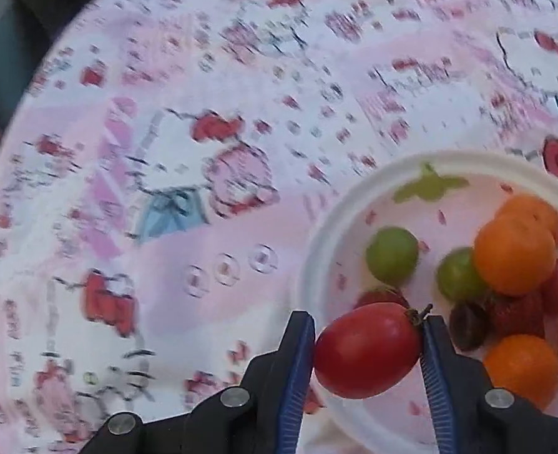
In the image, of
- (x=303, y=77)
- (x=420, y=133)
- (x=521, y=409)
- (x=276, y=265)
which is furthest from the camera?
(x=303, y=77)

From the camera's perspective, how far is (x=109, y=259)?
234mm

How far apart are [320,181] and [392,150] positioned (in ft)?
0.18

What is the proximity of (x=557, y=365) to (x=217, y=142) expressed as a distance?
0.855 feet

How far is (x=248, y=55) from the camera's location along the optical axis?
34.0cm

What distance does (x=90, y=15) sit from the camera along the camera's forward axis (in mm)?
358

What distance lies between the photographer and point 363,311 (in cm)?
11.5

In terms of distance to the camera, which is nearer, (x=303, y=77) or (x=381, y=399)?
(x=381, y=399)

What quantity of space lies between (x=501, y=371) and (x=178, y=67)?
0.36 metres

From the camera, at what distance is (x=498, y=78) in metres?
0.25

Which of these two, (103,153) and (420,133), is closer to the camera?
(420,133)

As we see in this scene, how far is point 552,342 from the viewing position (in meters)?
0.17

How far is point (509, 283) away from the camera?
0.16 m

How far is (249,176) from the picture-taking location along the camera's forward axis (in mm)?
249

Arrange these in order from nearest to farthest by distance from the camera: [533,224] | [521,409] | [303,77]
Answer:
1. [521,409]
2. [533,224]
3. [303,77]

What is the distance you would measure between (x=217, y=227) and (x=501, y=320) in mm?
172

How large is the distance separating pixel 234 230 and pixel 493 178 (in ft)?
0.55

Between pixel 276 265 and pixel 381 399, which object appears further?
pixel 276 265

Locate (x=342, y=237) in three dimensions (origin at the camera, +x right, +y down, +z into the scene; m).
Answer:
(0.036, 0.006, 0.219)

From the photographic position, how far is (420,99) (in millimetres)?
266

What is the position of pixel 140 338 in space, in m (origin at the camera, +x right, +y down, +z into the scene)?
(-0.084, 0.063, 0.210)

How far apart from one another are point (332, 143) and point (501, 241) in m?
0.14

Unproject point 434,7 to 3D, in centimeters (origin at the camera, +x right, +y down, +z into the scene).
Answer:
(15.3, -23.6, 33.6)
